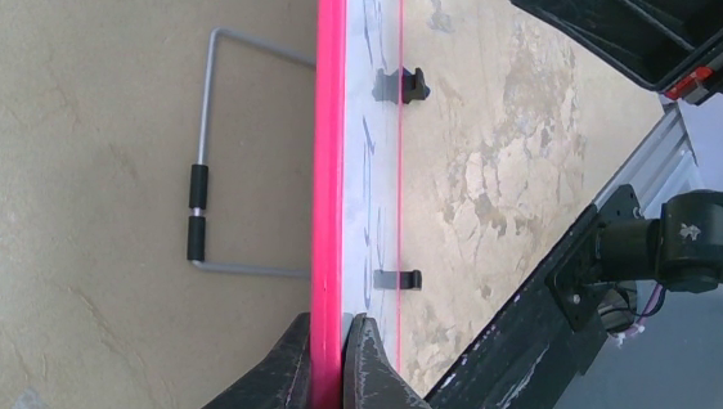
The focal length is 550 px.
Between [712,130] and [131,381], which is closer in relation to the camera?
[131,381]

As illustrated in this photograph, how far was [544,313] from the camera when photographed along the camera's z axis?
524mm

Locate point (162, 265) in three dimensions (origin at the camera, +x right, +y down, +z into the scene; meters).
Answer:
(-0.114, 0.035, 0.315)

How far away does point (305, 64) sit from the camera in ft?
1.292

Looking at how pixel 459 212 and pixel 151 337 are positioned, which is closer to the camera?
pixel 151 337

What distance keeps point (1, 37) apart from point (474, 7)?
0.384 metres

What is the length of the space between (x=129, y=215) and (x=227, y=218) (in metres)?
0.058

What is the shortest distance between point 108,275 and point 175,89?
0.382 ft

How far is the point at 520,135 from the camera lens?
542mm

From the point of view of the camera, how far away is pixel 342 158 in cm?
10.9

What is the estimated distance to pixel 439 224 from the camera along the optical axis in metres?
0.458

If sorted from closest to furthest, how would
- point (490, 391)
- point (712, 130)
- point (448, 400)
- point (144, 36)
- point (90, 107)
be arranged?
1. point (90, 107)
2. point (144, 36)
3. point (448, 400)
4. point (490, 391)
5. point (712, 130)

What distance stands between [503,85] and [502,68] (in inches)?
0.64

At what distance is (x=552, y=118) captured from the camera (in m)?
0.580

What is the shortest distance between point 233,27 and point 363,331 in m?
0.286

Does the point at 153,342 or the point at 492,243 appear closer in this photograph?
the point at 153,342

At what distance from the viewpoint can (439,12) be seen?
1.600 feet

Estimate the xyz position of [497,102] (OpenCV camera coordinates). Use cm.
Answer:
(12.8, -9.6, 52.5)

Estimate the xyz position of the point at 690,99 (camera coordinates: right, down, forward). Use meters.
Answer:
(0.143, -0.046, 0.241)

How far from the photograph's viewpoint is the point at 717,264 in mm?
462

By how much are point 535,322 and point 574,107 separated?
0.246m

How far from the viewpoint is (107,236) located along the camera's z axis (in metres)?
0.299

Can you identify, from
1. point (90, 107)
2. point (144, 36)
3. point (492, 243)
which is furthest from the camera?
point (492, 243)
